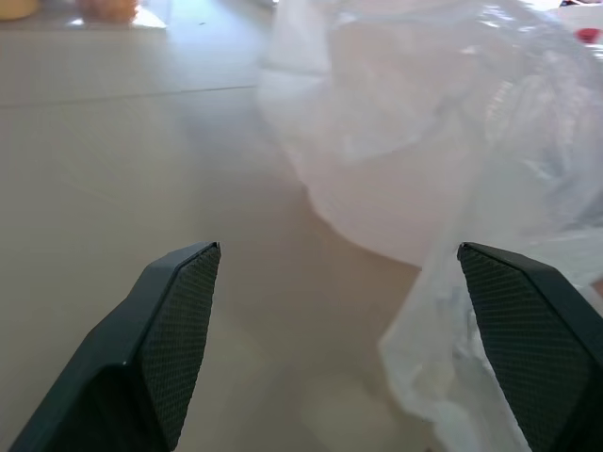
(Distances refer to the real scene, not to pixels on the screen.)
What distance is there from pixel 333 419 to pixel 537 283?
0.251 feet

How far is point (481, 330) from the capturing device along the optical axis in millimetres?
88

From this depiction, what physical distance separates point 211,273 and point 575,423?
0.08 metres

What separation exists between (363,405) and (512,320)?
0.213 ft

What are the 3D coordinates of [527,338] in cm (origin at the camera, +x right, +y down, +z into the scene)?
(4.4, 2.2, 7.1)

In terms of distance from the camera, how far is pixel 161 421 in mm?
63

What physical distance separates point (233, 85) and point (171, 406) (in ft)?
0.87

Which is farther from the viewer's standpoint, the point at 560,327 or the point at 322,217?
the point at 322,217

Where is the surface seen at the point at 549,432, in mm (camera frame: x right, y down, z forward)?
(45, 37, 65)

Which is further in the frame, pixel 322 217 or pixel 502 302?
pixel 322 217

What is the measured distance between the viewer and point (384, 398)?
12.4 cm

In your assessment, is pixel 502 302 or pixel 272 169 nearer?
pixel 502 302

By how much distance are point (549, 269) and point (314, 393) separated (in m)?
0.08

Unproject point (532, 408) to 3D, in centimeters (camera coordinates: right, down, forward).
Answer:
(4.5, 3.5, 6.9)

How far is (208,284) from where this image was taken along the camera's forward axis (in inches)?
3.66

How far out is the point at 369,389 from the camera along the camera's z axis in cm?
12.6

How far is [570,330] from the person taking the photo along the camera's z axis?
6.1 centimetres

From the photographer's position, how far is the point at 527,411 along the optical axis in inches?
2.80

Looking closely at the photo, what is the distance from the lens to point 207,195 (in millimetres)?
186

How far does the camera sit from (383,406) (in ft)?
0.40

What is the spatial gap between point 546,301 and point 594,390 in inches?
0.62
